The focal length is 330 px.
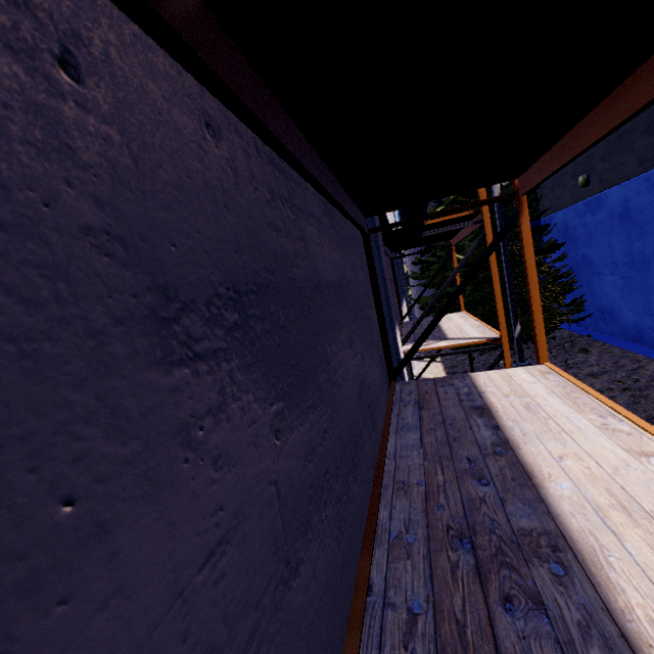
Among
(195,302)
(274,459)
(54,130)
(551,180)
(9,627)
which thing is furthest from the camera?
(551,180)

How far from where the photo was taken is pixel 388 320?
4.65 metres

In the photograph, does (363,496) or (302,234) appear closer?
(302,234)

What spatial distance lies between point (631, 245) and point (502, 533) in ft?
40.6

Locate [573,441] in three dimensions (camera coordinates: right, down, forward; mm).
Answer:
(1691, 788, 2240)

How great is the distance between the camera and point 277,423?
118 centimetres

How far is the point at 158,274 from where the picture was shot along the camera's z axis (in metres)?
0.74

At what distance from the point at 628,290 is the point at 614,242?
1.65 meters

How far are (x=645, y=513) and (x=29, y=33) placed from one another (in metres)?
2.65

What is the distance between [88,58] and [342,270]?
2.26 m

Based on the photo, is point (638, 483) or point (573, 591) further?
point (638, 483)

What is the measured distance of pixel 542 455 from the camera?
85.2 inches

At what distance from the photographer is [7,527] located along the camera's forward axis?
0.42m

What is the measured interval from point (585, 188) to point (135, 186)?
15.6 metres

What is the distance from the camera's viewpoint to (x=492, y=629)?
120cm

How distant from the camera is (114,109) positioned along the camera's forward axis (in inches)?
27.6

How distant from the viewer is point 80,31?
2.13 feet

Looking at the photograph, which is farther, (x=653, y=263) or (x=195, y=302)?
(x=653, y=263)

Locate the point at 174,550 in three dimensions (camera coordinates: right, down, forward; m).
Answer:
(-0.31, 0.45, 0.66)

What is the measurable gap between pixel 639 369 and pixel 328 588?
1096cm

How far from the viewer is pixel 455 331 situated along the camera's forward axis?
6984mm

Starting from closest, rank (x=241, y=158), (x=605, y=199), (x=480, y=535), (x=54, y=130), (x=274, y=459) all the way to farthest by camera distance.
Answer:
1. (x=54, y=130)
2. (x=274, y=459)
3. (x=241, y=158)
4. (x=480, y=535)
5. (x=605, y=199)

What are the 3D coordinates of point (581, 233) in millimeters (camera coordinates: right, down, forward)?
(9813, -3599, 12586)
